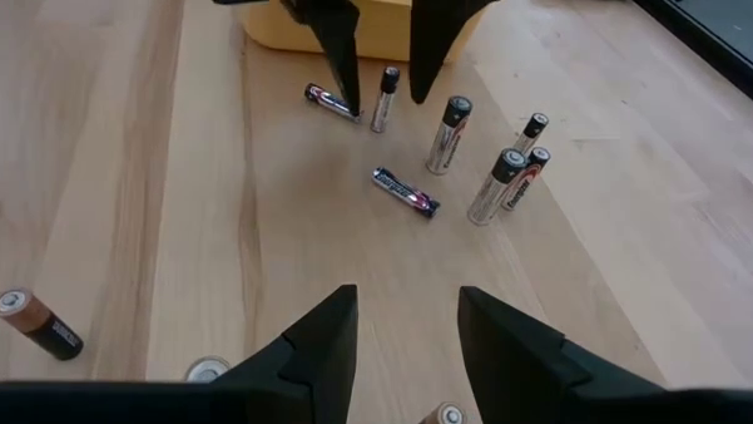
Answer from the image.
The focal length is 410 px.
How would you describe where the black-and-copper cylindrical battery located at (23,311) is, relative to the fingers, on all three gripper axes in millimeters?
left 120 / down 13 / forward 12
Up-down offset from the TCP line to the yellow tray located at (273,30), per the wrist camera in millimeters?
up 87
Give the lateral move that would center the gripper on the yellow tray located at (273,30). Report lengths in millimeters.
left 83
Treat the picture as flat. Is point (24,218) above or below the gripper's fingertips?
above
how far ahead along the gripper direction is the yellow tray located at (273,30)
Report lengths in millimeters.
227
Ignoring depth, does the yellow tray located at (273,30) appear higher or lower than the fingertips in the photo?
higher
